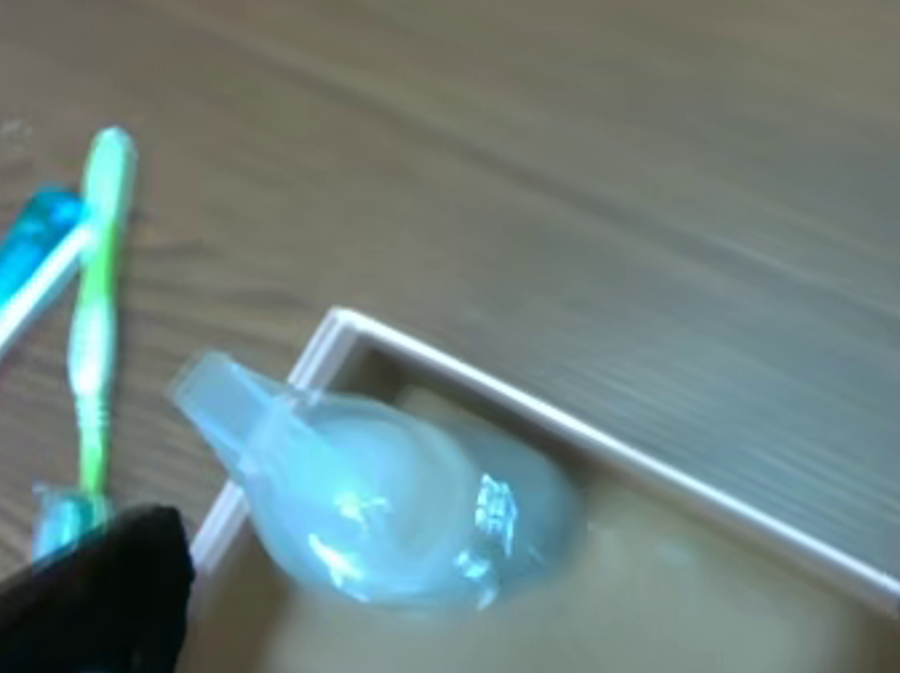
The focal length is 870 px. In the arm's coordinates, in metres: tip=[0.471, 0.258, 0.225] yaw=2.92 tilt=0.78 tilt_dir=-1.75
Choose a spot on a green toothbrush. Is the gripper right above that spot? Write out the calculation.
Green toothbrush: pixel (73, 511)
Going straight down, the gripper lands at: (564, 560)
Error right in the image ≈ -0.177 m
Error up in the image ≈ 0.014 m
Image right, in the arm's axes = (cos(yaw), sin(yaw)) = (cos(2.92), sin(2.92)) = (-0.976, 0.220)
Image up, in the arm's axes = (-sin(yaw), cos(yaw)) = (-0.220, -0.976)
Move = error right × image right + error up × image up = -0.177 × (-0.976, 0.220) + 0.014 × (-0.220, -0.976) = (0.170, -0.053) m
New position = tip + move = (0.471, 0.258) + (0.170, -0.053) = (0.641, 0.205) m
Distance to move = √(0.170² + (-0.053)²) = 0.178 m
Lined up (within 0.02 m)? 0.178 ≥ 0.02, so no
